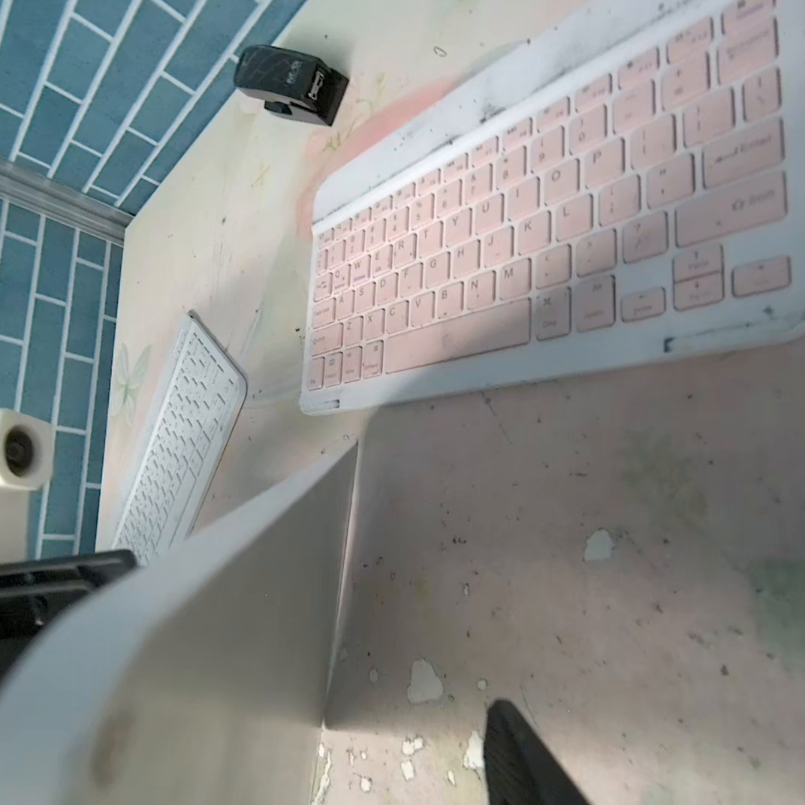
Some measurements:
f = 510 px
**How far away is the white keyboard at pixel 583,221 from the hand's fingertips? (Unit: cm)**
19.6 cm from the fingertips.

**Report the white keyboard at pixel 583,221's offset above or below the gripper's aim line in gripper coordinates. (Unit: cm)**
Move 6.9 cm up.

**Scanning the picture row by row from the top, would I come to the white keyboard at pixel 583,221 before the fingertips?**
Yes.

